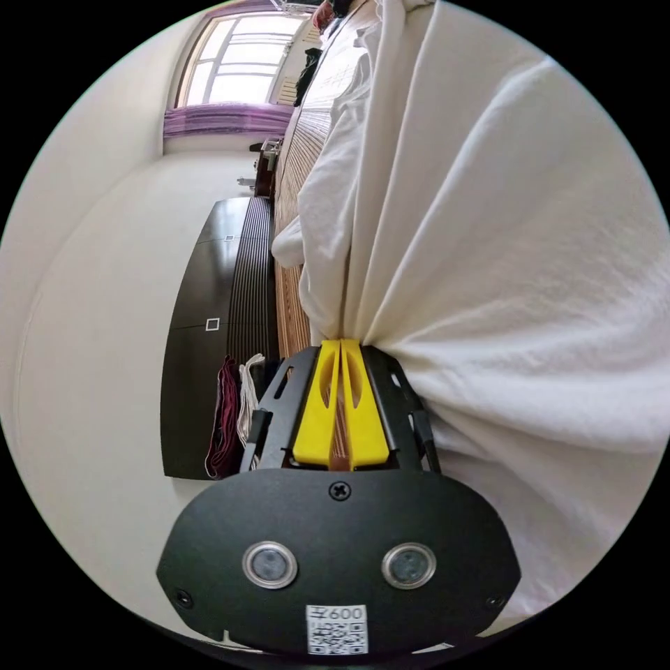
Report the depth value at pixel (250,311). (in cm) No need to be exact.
~128cm
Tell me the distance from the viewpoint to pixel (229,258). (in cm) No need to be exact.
~140cm
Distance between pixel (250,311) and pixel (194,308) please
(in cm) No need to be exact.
~42cm
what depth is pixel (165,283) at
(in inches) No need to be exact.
~49in
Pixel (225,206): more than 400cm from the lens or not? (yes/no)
no
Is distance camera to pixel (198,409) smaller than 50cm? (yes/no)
no
